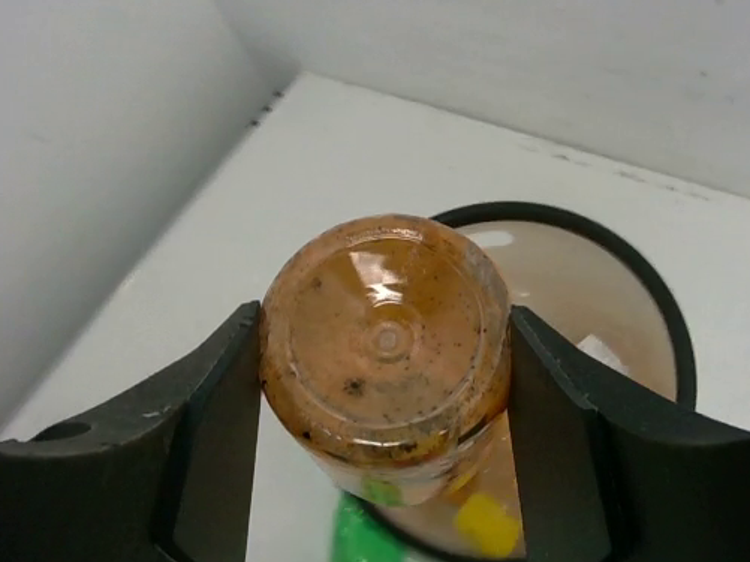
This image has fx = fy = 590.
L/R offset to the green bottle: 2.0 cm left
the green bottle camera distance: 45.7 cm
